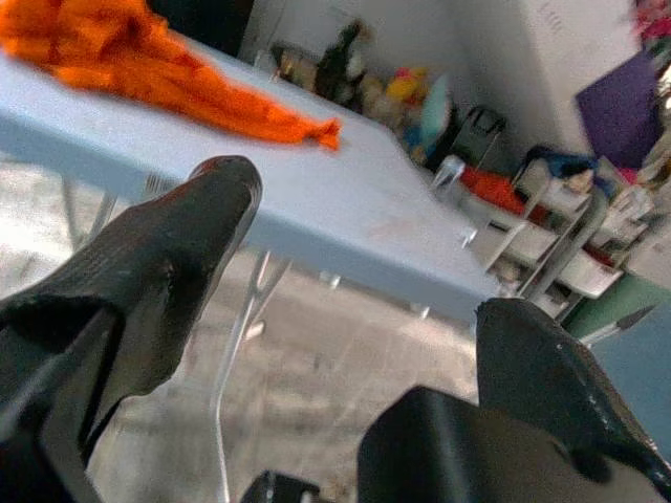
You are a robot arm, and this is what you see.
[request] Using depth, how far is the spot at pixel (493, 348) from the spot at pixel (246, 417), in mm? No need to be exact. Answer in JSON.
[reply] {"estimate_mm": 1043}
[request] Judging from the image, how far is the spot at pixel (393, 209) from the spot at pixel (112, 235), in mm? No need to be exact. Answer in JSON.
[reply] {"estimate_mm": 460}
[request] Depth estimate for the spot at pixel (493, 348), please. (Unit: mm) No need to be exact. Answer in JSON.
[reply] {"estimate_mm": 96}
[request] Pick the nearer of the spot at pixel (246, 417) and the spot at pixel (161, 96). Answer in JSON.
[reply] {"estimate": "spot at pixel (161, 96)"}
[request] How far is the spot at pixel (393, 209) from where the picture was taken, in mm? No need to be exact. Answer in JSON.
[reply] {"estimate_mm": 510}
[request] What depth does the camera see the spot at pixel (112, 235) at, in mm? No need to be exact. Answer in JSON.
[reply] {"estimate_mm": 64}
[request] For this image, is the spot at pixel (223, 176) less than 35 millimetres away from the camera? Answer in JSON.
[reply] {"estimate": false}
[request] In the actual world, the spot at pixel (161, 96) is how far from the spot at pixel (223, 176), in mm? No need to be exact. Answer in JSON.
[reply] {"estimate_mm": 402}
